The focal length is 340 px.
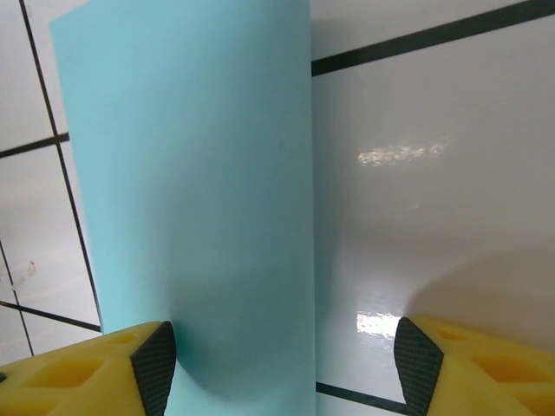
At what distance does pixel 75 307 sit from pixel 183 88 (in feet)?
0.531

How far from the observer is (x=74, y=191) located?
0.165 m

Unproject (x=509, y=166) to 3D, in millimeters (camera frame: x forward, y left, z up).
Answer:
(75, -51, 10)

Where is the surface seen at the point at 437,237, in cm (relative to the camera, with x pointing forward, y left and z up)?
(8.6, -4.0, -0.7)

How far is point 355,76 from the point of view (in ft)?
0.285

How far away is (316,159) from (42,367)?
79 millimetres

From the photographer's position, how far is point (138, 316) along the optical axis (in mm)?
114

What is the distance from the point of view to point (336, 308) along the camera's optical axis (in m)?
0.105

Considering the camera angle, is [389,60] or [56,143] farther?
[56,143]

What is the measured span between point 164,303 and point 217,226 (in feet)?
0.113

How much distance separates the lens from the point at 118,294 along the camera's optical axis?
116mm

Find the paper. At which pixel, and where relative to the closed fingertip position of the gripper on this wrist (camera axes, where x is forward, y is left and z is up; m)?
[192,173], offset (-0.002, 0.025, 0.044)

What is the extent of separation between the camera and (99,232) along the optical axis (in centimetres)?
11.3

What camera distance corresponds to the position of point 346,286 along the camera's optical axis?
0.333 ft

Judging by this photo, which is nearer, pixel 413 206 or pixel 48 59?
pixel 413 206

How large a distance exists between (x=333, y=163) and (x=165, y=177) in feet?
0.154

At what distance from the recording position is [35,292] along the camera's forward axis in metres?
0.214

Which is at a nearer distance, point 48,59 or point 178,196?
point 178,196
